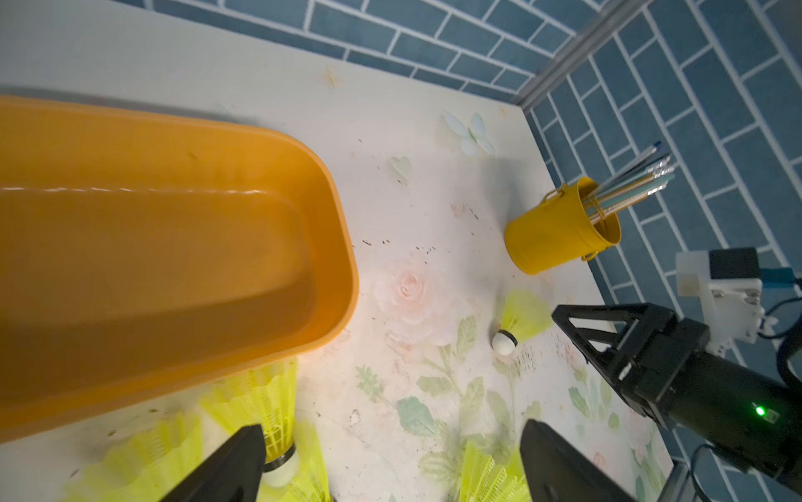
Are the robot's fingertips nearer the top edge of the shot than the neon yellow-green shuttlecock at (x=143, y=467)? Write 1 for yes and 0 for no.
1
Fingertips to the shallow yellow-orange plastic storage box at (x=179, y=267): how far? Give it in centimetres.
About 21.7 centimetres
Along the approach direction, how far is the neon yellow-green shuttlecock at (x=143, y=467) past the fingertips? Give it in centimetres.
About 4.4 centimetres
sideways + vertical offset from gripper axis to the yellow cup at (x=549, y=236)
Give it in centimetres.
21.8 centimetres to the right, 5.0 centimetres down
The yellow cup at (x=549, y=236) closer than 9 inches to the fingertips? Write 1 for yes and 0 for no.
0
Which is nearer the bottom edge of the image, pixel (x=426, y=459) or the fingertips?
Pixel (x=426, y=459)
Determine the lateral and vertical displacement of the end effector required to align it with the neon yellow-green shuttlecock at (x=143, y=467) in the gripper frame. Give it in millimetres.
160 millimetres to the left, 100 millimetres down
